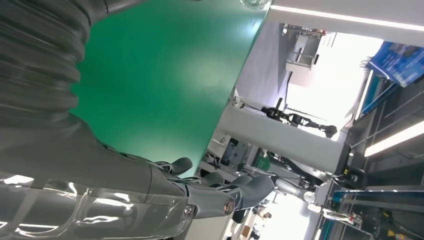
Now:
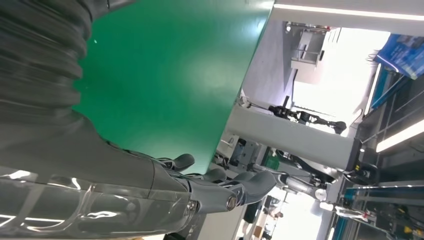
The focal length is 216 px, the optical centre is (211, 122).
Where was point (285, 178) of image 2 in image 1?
[275, 180]
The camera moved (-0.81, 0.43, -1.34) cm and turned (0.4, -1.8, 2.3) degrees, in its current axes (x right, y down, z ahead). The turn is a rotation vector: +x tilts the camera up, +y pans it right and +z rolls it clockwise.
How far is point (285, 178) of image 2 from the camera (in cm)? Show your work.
Same point in image 1: (275, 180)
Lens distortion: small
Corrected for the turn = (275, 180) rotated by (-0.4, 1.8, -2.3) degrees = (285, 179)
Shift in y = 179 − 178 = 1 px, too small to triangulate
Depth by eye ≈ 161.6 cm
